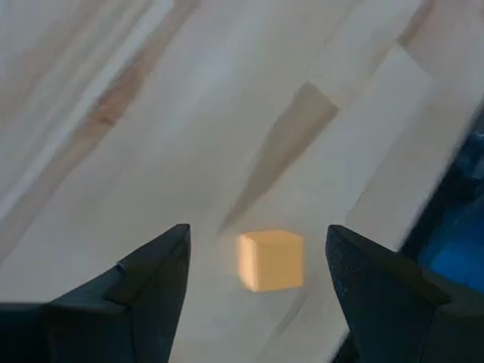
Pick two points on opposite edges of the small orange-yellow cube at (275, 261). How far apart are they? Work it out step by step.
Actual size ≈ 4.3 cm
Endpoints: (237, 261), (304, 261)
Size in pixels = 304 − 237 = 67 px
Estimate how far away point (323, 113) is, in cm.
22.1
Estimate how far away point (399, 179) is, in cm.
24.0
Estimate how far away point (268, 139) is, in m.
0.212
